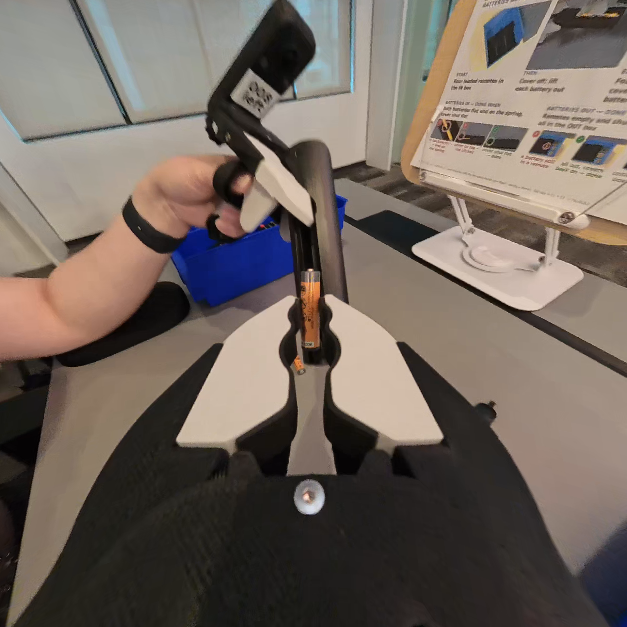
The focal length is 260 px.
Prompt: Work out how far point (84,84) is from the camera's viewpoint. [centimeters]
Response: It's about 191.1 cm away.

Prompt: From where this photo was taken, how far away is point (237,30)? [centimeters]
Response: Depth: 218.7 cm.

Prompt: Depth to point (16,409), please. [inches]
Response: That's 17.3 in.

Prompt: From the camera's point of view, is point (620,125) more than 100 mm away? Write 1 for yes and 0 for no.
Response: 1

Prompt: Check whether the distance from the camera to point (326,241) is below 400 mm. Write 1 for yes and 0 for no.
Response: 1

